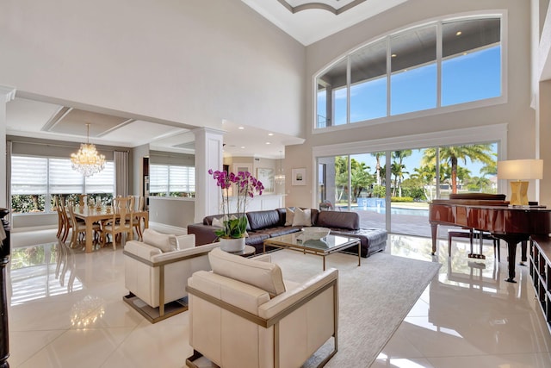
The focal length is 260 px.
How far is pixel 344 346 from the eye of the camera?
2.08 meters

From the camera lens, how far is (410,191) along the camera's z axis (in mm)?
6648

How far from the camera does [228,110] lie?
6.12 metres

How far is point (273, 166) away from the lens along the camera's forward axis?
14734 mm

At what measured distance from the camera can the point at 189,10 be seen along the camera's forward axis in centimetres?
537

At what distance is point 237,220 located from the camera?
2859mm

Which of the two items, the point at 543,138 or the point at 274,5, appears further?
the point at 274,5

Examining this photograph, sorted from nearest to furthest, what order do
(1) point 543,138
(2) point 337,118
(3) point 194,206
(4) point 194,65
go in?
(1) point 543,138, (4) point 194,65, (3) point 194,206, (2) point 337,118

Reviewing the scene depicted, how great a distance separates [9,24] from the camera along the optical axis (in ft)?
11.1

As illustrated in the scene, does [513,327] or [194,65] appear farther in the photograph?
[194,65]

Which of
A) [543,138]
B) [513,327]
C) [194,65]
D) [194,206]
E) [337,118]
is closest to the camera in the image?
[513,327]

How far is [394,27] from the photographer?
6789 mm

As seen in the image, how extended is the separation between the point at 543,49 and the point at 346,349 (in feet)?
14.7

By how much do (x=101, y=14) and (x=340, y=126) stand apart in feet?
20.2

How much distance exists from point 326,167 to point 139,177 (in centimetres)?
676

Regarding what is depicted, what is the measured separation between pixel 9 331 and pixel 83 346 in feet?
2.76

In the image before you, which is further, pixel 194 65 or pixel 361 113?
pixel 361 113

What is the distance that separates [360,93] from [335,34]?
204 centimetres

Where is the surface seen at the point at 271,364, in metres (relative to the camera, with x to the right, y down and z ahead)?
(-0.02, 0.99, 1.42)

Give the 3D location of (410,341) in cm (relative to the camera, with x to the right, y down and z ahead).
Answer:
(112, 131, 214)

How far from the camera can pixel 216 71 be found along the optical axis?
588cm

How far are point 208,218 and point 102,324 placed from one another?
8.13ft

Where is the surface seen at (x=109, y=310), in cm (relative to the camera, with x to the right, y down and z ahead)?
(-170, 130, 265)
